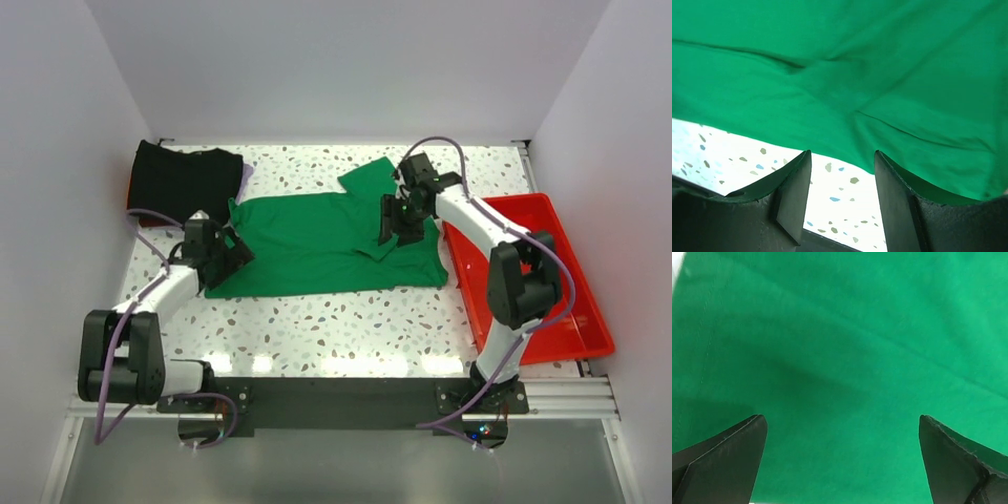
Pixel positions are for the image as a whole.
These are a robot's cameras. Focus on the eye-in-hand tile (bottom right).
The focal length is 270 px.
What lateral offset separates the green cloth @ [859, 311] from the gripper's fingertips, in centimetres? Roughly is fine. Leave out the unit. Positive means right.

1

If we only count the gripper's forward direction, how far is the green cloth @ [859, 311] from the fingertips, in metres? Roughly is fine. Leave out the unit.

0.06

